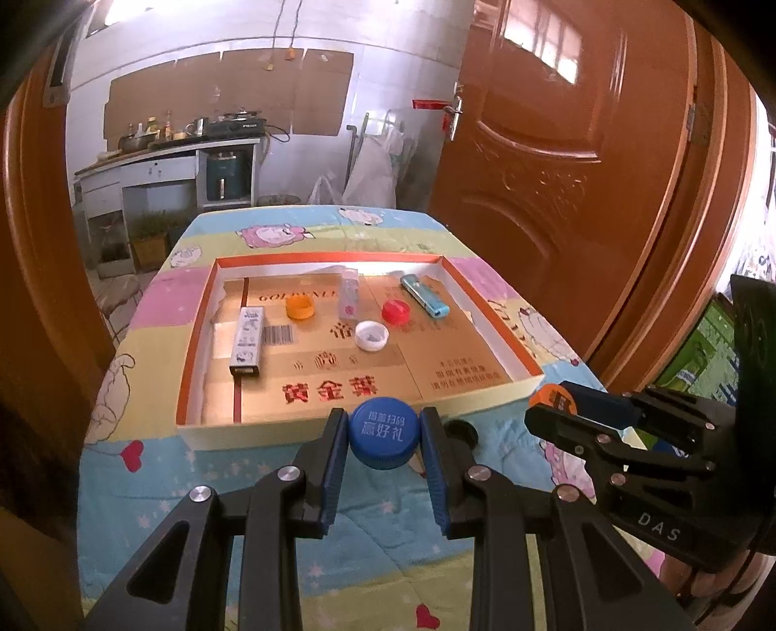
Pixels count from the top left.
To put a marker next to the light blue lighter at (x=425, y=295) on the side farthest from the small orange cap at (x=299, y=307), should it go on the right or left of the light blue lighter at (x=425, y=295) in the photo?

Right

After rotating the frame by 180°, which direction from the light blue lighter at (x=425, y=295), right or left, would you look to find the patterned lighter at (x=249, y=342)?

Right

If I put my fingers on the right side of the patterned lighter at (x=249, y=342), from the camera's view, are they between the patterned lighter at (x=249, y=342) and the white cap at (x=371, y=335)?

Yes

